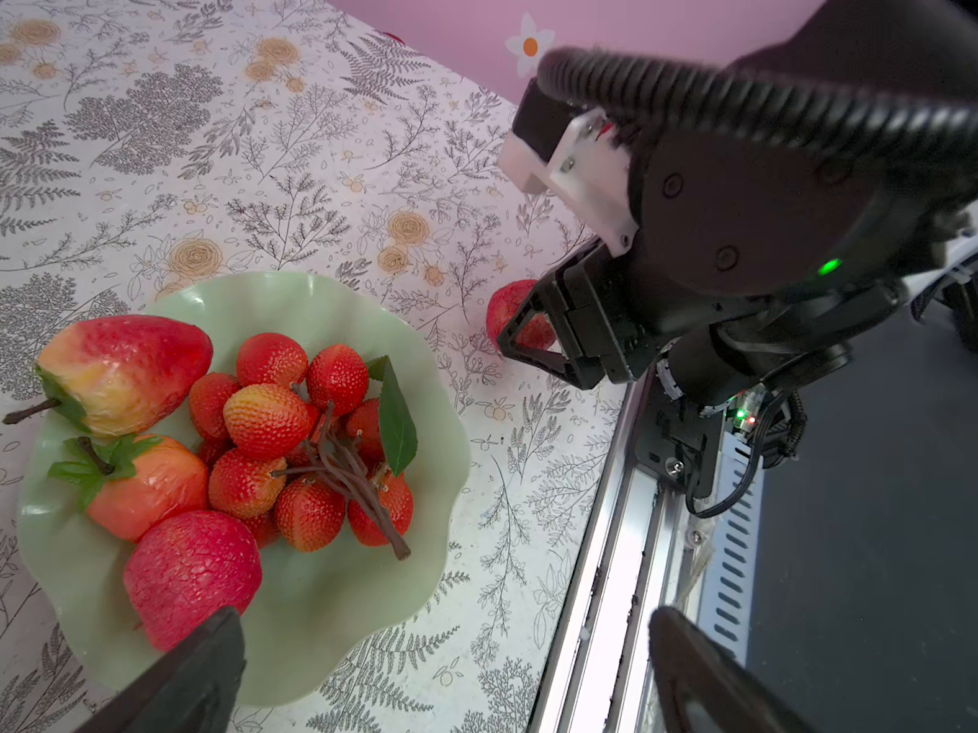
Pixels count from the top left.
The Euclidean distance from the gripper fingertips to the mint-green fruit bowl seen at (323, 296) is 8.9 in.
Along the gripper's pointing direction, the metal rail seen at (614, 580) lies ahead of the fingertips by 5.6 in.
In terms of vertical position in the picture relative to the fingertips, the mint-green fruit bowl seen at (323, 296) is further up.
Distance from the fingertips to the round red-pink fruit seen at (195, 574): 5.5 in.
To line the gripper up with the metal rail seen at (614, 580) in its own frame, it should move 4.6 in to the right and 6.3 in down.
